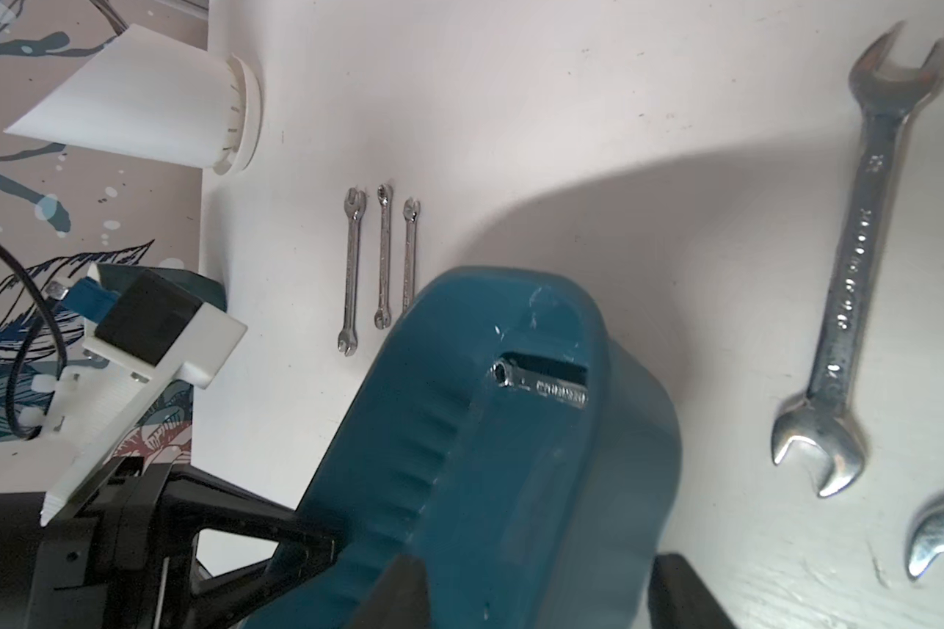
Operator: Give the depth of the small wrench at (357, 195) relative to the camera. Answer in centimeters. Answer in a sentence.
Robot: That's 38.6 cm.
Operator: How far does the small wrench at (357, 195) sit to either side of the jaws (centimeters)? Tell me briefly.
Robot: Close to 13.8 cm left.
